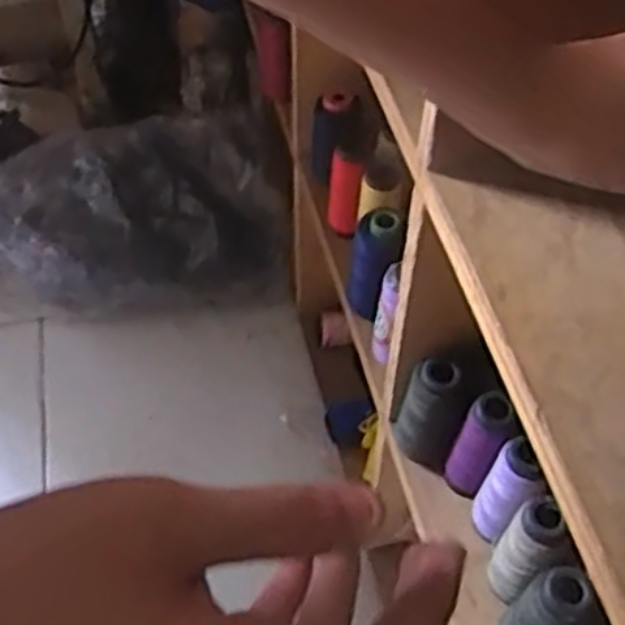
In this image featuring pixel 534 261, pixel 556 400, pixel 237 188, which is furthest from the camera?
pixel 237 188

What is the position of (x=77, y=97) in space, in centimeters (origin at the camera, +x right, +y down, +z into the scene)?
(-40.2, -36.9, 144.0)

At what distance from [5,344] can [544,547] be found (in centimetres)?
86.0

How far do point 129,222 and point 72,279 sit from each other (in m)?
0.110

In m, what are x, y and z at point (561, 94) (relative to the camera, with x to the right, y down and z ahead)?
(0.088, -0.077, 0.301)

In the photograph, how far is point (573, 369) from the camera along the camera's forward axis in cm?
42.5

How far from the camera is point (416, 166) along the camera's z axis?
0.516 m

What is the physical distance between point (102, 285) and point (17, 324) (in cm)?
18.3

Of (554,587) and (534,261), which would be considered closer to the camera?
(534,261)

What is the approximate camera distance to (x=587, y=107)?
11.75 inches

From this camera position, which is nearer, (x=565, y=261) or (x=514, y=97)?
(x=514, y=97)

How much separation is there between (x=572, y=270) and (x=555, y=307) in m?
0.030

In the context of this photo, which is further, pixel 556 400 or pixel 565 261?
pixel 565 261

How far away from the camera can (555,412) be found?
1.347ft

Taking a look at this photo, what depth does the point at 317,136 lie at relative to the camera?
861 mm

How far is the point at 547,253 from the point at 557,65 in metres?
0.177

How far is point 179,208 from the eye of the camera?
3.755 feet

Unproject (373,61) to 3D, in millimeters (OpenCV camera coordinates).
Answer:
(23, -94, 317)

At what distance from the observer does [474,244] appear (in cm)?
47.0

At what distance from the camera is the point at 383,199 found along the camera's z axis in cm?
76.5

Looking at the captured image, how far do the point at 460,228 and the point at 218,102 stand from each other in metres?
0.896

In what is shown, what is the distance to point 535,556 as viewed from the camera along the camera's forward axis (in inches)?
23.29

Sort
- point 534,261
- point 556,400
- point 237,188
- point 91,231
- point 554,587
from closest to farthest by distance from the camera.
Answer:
point 556,400, point 534,261, point 554,587, point 91,231, point 237,188
